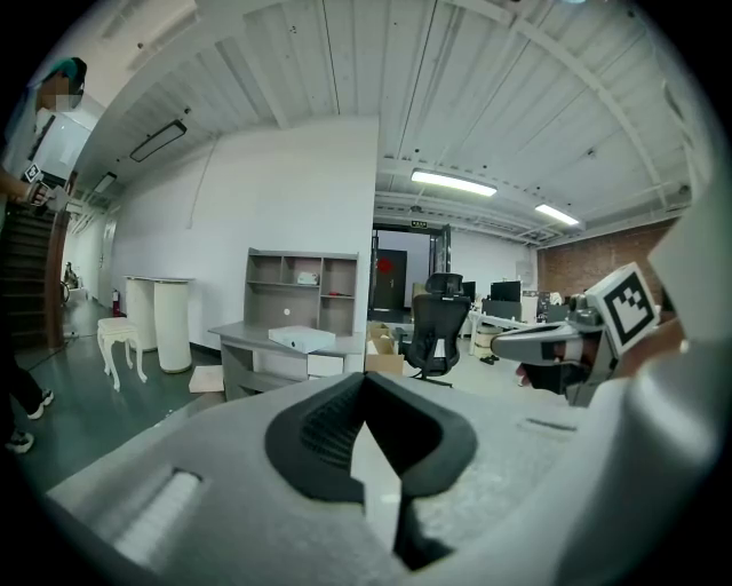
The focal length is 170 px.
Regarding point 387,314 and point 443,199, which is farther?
point 387,314

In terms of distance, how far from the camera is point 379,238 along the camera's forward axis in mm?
4764

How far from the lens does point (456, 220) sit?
363.9 centimetres

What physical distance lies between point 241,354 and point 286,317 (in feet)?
1.52

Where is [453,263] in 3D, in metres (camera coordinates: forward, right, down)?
(3.825, 2.031, -0.628)

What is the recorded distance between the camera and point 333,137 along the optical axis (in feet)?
4.34

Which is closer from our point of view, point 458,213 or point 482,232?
point 458,213

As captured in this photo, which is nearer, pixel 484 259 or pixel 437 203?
pixel 437 203

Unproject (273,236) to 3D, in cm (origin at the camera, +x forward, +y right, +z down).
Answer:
(131.7, -78.6, -45.4)

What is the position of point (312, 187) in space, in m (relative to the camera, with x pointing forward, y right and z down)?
(1.319, -0.468, -0.885)

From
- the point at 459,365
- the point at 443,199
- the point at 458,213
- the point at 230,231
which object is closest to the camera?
the point at 230,231

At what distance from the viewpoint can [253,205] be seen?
51.56 inches

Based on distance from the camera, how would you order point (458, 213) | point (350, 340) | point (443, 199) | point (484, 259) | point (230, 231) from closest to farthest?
point (350, 340)
point (230, 231)
point (443, 199)
point (458, 213)
point (484, 259)

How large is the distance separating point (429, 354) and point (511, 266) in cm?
434.7

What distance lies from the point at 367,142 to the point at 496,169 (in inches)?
79.29

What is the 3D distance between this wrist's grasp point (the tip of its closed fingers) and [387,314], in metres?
4.68

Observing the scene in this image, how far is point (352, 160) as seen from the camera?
4.364 feet

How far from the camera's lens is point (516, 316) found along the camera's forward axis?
184.9cm

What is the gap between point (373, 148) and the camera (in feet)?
4.40

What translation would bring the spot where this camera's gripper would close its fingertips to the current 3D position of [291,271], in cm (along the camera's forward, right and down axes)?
(120.6, -62.0, -20.2)

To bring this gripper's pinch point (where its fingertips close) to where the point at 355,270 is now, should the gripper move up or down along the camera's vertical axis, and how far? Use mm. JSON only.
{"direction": "up", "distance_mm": 192}

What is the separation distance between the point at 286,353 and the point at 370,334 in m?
1.45

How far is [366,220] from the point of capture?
1.33 meters

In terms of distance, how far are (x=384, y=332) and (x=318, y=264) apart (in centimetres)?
151.4

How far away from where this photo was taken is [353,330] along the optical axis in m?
1.21

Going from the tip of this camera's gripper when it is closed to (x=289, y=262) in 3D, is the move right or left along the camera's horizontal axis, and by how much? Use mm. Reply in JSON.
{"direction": "left", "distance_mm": 624}

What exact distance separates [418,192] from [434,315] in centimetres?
247.2
